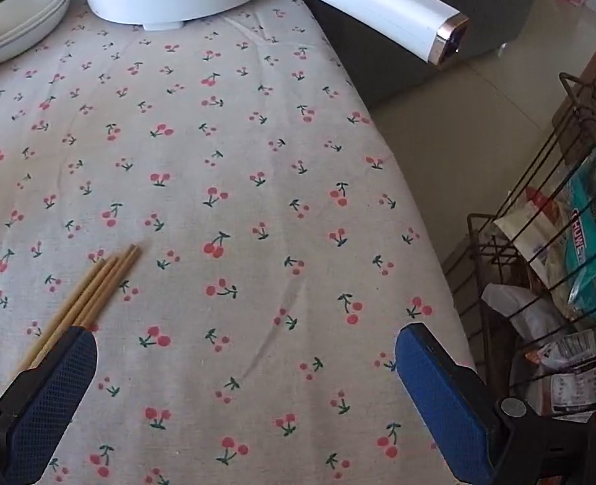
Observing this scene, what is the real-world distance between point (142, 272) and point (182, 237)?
33mm

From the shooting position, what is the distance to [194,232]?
22.7 centimetres

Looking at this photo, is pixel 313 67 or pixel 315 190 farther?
pixel 313 67

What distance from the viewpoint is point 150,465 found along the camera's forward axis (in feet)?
0.53

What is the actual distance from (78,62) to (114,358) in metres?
0.28

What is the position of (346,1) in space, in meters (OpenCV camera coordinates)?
(0.038, -0.160, 0.219)

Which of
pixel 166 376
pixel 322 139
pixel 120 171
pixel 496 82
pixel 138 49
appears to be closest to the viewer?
pixel 166 376

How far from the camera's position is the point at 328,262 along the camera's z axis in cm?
22.5

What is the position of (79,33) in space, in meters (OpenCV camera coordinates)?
(-0.229, -0.225, 0.315)

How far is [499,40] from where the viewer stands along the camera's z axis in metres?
0.83

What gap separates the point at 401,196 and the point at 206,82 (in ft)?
0.59

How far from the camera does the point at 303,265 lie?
22.3cm

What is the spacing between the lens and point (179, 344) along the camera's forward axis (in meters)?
0.20

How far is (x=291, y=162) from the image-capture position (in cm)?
25.8

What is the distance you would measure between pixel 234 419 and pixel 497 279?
0.28 metres

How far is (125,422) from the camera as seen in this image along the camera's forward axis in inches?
6.75

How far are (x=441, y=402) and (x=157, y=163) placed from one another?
9.11 inches

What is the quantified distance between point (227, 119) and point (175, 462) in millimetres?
232

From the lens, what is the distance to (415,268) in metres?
0.23

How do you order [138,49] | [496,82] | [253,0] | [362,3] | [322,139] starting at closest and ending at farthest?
[362,3] < [322,139] < [138,49] < [253,0] < [496,82]

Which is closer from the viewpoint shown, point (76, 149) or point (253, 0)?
point (76, 149)

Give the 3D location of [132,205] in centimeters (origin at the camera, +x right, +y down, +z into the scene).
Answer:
(-10.8, -2.4, 23.2)

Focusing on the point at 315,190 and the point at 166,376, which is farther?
the point at 315,190
